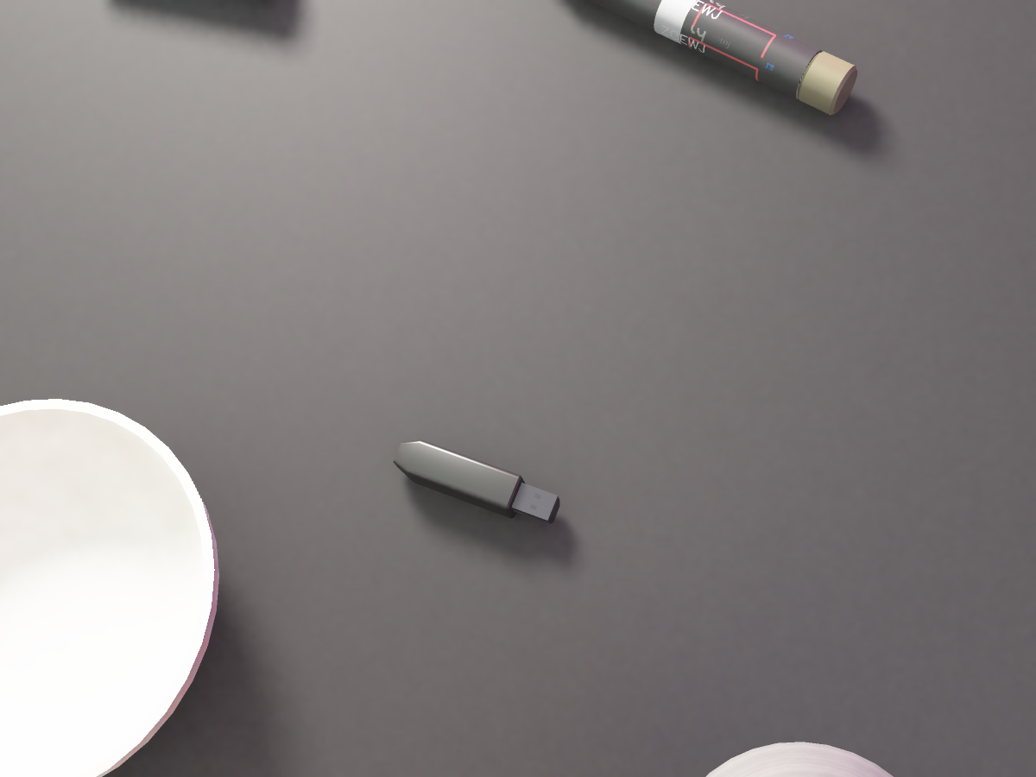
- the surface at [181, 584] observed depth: 0.395 m
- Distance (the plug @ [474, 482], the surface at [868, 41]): 0.196 m
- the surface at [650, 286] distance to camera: 0.414 m
